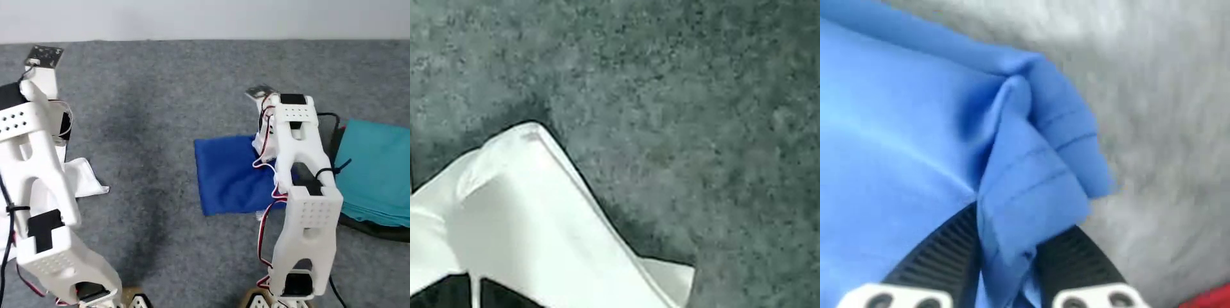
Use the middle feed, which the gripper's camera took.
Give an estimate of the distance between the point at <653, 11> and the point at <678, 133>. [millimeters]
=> 38 mm.
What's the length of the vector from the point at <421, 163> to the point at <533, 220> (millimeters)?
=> 41 mm.
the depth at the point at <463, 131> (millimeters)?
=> 225 mm.
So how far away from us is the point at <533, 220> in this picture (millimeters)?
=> 223 mm.
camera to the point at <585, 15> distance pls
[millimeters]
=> 222 mm.
